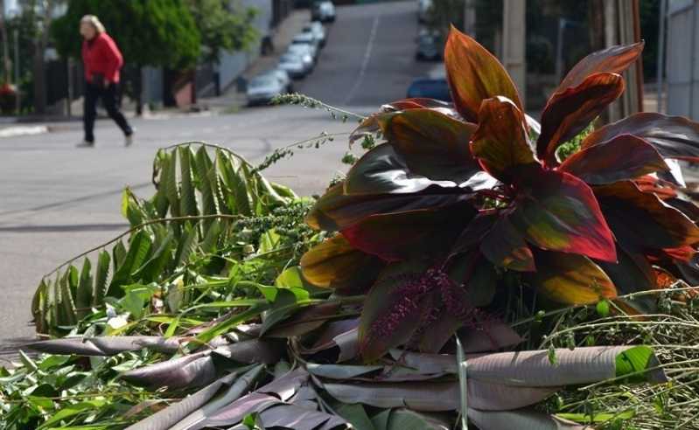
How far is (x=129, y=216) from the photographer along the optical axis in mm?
5004

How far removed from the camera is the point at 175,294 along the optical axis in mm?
3895

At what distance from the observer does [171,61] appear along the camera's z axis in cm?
4775

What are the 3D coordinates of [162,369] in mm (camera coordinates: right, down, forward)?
(-479, 395, 2998)

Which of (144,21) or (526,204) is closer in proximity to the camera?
(526,204)

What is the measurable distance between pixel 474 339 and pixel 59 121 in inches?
1463

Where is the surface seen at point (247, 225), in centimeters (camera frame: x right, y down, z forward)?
(-34, 3, 392)

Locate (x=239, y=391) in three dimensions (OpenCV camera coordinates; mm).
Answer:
(-275, 439, 2924)

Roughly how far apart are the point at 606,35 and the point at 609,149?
8.15 metres

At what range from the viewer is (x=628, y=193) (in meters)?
2.99

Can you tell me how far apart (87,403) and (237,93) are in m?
69.4

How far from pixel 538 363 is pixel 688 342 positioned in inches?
18.3

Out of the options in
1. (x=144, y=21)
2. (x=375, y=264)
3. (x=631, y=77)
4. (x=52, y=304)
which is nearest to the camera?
(x=375, y=264)

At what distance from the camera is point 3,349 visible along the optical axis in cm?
470

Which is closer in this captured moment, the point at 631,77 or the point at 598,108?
the point at 598,108

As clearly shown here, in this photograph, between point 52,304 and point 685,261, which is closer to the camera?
point 685,261

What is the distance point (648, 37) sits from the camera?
48375 mm

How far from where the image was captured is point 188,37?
160 ft

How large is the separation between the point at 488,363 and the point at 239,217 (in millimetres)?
1972

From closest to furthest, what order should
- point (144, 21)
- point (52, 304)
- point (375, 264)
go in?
1. point (375, 264)
2. point (52, 304)
3. point (144, 21)

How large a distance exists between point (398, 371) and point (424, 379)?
85 mm

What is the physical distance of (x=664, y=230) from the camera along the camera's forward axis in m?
2.97

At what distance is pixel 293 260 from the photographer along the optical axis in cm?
371
